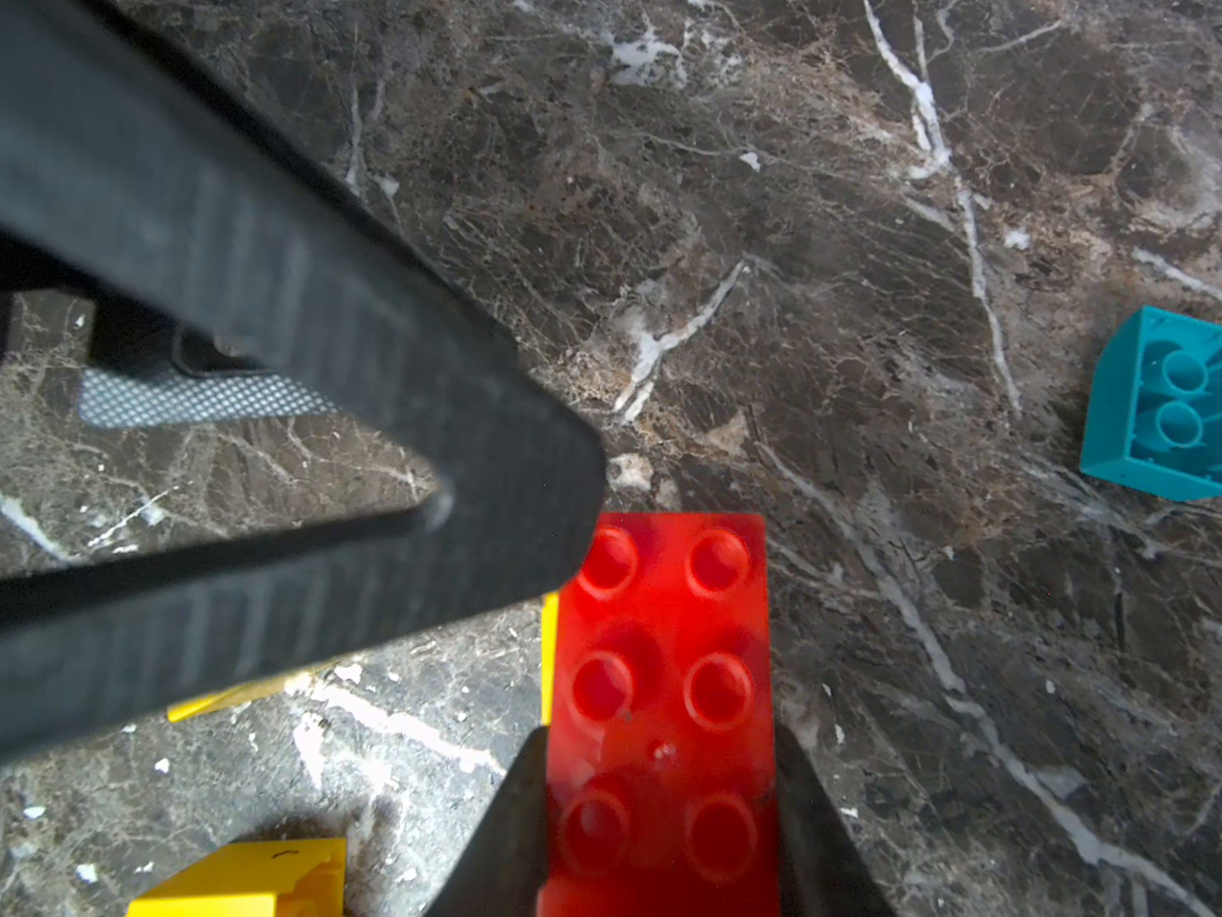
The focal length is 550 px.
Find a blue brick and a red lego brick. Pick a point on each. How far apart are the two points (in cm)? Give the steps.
Blue brick: pixel (1169, 392), depth ≈ 16.7 cm
Red lego brick: pixel (661, 723), depth ≈ 7.6 cm
Difference in the image plane ≈ 16.4 cm
Depth difference = 16.7 - 7.6 = 9.1 cm
Distance = sqrt(difference in the image plane^2 + depth difference^2) = sqrt(16.4^2 + 9.1^2) = 18.8 cm
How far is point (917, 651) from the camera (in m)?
0.174
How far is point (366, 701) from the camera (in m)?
0.178
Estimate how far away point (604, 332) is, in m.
0.201
